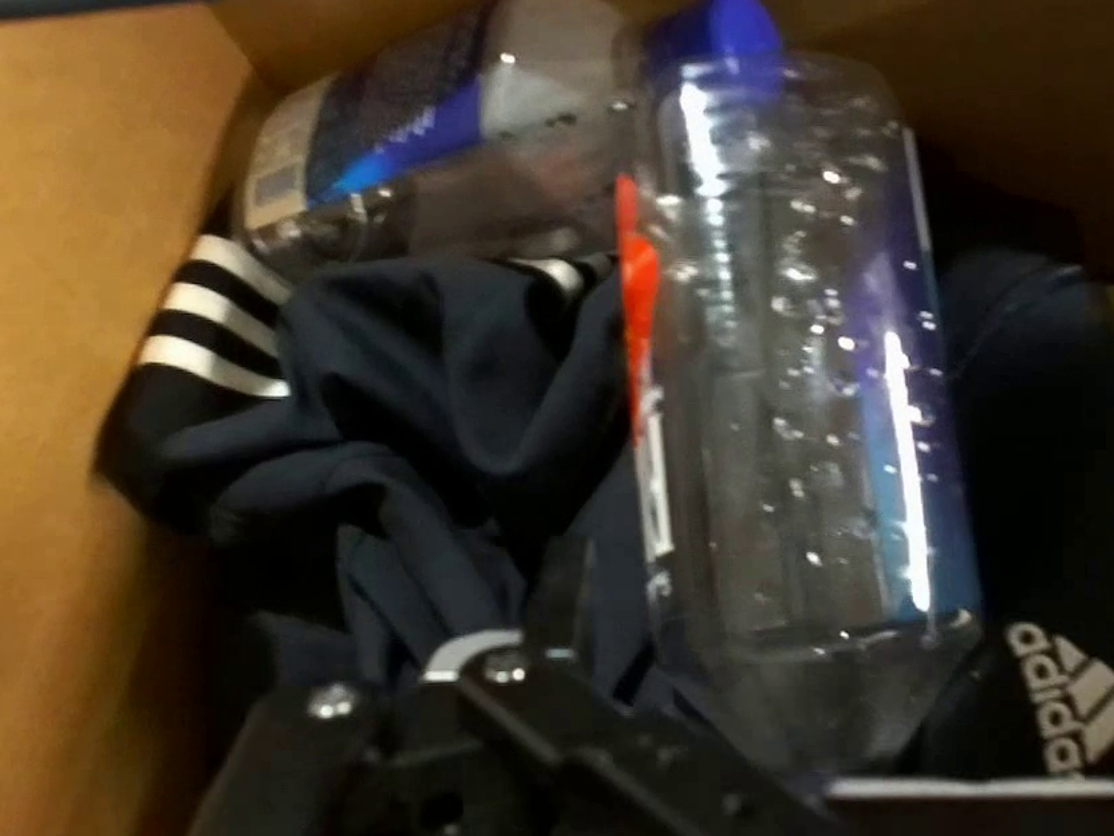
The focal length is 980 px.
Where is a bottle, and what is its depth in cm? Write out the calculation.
Location: (800, 473)
Endpoints: (766, 56), (829, 771)
Span in the image = sqrt((829 - 766)**2 + (771 - 56)**2) = 718 px
Real span ~ 15.3 cm
Distance from the camera = focal length * real span / span in the image = 980 * 15.3 / 718 = 20.9 cm
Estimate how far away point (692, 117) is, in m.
0.212
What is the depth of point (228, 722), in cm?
32.3
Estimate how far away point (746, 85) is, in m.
0.213
